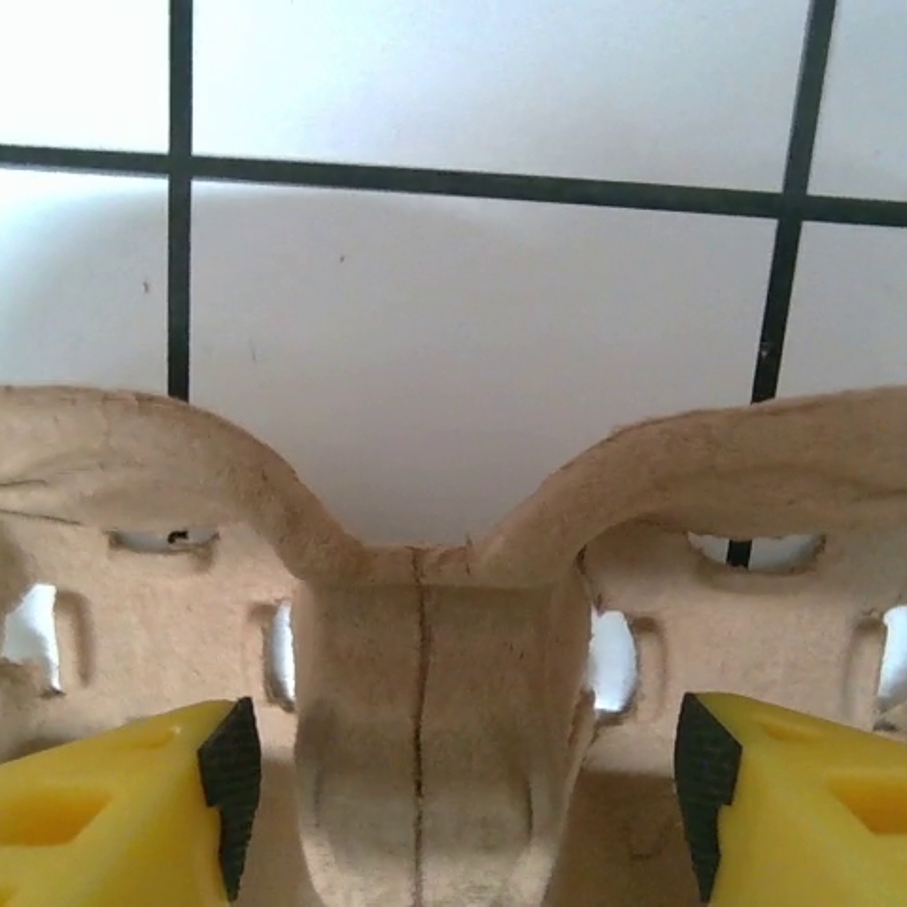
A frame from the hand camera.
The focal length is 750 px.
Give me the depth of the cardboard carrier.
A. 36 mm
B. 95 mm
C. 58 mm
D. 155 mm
B
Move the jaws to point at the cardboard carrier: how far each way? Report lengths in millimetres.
Left by 2 mm / down by 5 mm
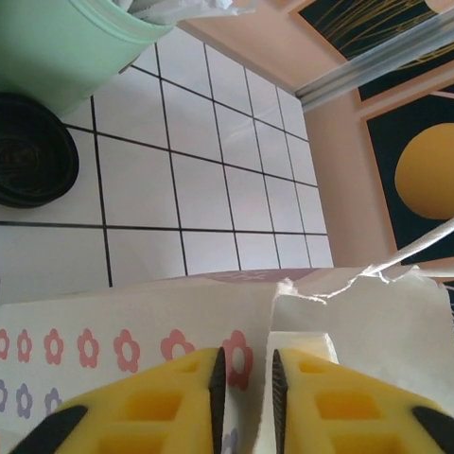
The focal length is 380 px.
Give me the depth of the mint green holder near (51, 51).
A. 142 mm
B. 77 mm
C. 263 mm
C
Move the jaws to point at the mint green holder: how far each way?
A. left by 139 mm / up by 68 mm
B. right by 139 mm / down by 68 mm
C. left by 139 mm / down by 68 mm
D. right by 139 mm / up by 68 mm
A
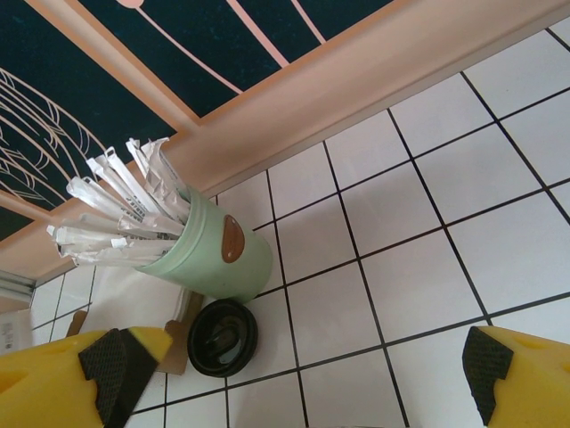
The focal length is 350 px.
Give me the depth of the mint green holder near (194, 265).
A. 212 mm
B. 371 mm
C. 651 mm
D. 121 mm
B
